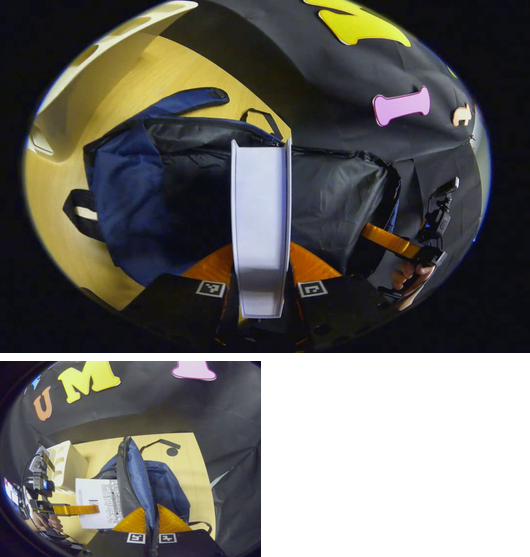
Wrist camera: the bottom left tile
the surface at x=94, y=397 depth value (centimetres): 43
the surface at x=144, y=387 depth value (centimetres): 35
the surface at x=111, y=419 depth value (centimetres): 53
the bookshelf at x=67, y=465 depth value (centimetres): 43
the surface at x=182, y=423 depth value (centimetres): 50
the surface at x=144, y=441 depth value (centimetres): 60
